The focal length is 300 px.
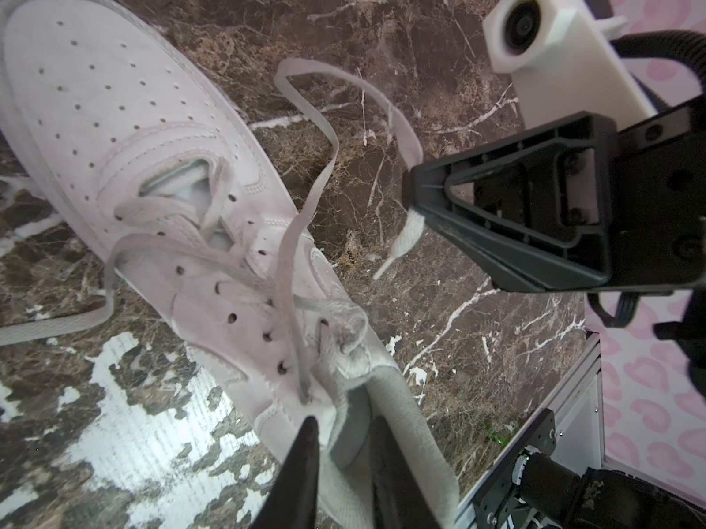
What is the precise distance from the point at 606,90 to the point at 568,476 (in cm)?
43.4

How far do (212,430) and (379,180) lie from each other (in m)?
0.215

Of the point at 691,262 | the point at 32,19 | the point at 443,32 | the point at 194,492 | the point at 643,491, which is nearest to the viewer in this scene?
the point at 691,262

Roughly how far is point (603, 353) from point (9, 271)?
2.701 feet

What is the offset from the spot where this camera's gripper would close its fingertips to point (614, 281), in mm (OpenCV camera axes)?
(102, -45, 21)

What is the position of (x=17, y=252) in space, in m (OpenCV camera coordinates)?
(-0.160, -0.005, 0.136)

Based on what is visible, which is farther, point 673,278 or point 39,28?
point 39,28

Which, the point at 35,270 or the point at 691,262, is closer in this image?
the point at 691,262

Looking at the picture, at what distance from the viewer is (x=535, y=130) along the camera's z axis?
122 millimetres

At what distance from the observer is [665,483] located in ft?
1.943

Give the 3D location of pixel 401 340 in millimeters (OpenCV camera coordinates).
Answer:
(46, 69, 287)

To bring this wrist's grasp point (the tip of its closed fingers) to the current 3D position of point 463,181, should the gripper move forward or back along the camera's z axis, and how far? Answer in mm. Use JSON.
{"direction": "forward", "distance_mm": 27}

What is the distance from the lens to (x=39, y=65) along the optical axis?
0.424 ft

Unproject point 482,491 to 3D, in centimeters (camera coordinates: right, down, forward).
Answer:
(16.3, 26.9, 38.2)

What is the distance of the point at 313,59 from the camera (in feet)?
0.705

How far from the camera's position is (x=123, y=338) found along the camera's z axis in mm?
162

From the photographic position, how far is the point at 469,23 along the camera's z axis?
1.017 feet

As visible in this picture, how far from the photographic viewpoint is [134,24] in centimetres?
14.9

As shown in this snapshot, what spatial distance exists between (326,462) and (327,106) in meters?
0.213

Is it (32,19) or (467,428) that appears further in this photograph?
(467,428)

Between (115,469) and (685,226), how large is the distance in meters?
0.278

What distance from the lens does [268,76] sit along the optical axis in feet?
0.647

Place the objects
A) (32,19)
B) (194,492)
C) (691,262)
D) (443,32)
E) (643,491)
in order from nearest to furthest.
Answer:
(691,262)
(32,19)
(194,492)
(443,32)
(643,491)

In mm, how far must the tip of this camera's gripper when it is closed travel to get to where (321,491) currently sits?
51

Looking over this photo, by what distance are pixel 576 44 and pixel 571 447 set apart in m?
0.640

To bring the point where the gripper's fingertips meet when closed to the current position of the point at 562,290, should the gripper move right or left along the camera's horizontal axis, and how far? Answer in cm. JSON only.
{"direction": "right", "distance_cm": 9.5}

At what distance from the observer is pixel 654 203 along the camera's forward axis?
4.39 inches
